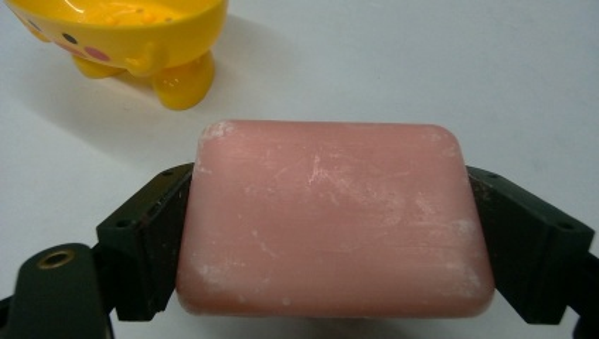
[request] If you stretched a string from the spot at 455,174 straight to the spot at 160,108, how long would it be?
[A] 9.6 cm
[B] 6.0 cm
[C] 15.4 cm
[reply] C
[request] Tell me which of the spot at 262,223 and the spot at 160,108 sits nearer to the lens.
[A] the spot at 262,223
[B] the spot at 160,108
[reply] A
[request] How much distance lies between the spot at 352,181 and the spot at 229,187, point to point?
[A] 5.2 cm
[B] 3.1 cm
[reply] B
